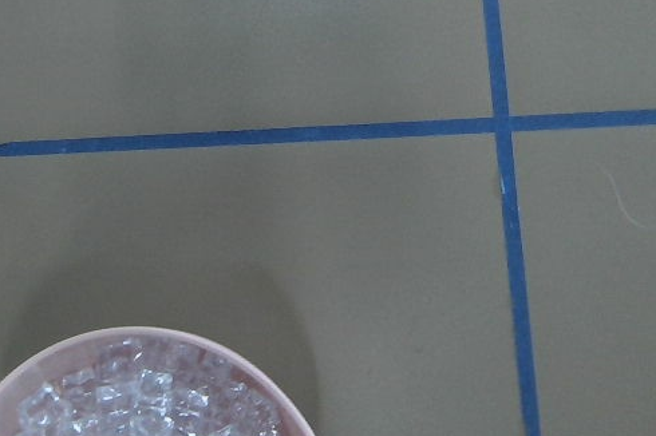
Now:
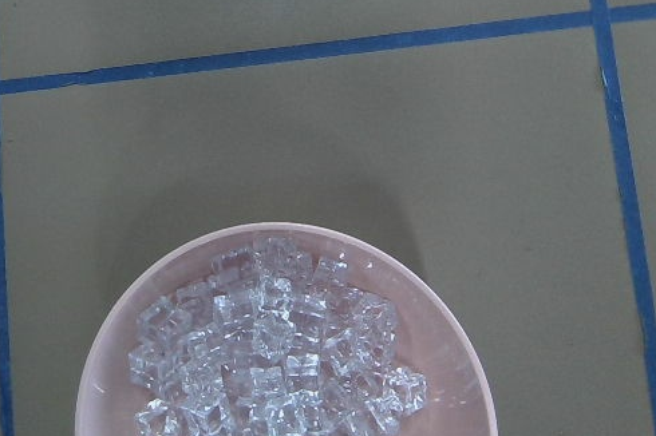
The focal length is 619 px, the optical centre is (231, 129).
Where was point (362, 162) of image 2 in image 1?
[263, 252]
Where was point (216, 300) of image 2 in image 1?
[100, 390]
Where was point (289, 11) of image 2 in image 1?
[203, 97]
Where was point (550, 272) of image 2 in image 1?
[439, 375]
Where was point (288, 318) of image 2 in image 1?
[166, 416]
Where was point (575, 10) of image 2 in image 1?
[478, 116]
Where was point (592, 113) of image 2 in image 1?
[488, 218]
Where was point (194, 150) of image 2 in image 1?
[101, 229]
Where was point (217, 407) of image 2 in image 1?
out of view
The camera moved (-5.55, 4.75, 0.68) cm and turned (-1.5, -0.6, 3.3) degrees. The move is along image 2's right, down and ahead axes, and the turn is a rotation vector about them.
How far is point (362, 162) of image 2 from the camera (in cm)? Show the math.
In image 1: (263, 252)
Lens distortion: small
Corrected for the turn = (263, 252) rotated by (1.5, 0.6, -3.3) degrees = (276, 233)
Disparity in x = 276 − 362 = -86 px
Pixels from centre = 276 − 231 = 45 px
Depth = (focal length × move right − pixels from centre × move ahead) / disparity = (619 × (-5.55) − 45 × 0.68) / (-86) = (-3435.45 − 30.6) / (-86) = -3466.05 / (-86) = 40.3 cm
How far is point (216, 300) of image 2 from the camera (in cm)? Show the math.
In image 1: (100, 390)
Lens distortion: small
Corrected for the turn = (100, 390) rotated by (1.5, 0.6, -3.3) degrees = (123, 377)
Disparity in x = 123 − 216 = -93 px
Pixels from centre = 123 − 231 = -108 px
Depth = (focal length × move right − pixels from centre × move ahead) / disparity = (619 × (-5.55) − (-108) × 0.68) / (-93) = (-3435.45 − (-73.44)) / (-93) = -3362.01 / (-93) = 36.2 cm
